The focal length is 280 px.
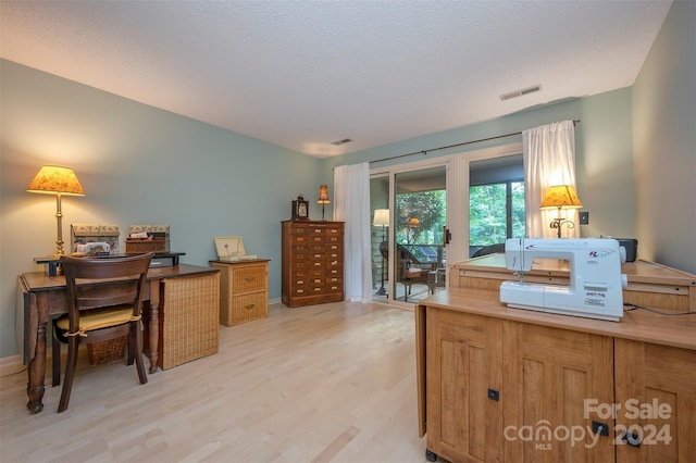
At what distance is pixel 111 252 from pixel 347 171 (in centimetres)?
324

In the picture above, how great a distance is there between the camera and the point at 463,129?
11.7ft

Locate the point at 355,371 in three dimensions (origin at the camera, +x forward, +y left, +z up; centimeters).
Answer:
(219, -6, -110)

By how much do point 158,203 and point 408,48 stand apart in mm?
2952

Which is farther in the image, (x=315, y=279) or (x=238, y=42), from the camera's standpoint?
(x=315, y=279)

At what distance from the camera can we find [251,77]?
246cm

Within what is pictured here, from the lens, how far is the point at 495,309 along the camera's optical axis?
1.20m

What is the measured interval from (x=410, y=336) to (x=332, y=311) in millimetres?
1285

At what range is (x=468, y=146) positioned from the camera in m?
3.54

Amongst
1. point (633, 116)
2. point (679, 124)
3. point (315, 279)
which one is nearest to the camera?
point (679, 124)

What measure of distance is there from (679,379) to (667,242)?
151 centimetres

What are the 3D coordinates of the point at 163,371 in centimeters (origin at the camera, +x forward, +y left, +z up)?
(216, 143, -108)

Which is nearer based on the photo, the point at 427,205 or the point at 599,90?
the point at 599,90

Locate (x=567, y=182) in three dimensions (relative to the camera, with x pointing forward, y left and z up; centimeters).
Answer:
(280, -221, 50)

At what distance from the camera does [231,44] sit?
2016 millimetres

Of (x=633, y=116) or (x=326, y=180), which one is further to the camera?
(x=326, y=180)

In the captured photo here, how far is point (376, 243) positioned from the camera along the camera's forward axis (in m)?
4.56

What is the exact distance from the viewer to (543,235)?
289 centimetres

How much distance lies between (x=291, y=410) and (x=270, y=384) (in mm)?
356

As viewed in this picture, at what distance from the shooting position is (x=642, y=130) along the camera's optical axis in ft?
7.57

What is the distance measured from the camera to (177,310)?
2.23 m

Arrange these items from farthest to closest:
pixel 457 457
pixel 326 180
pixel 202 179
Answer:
pixel 326 180 > pixel 202 179 > pixel 457 457

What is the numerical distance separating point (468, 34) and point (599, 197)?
209 cm
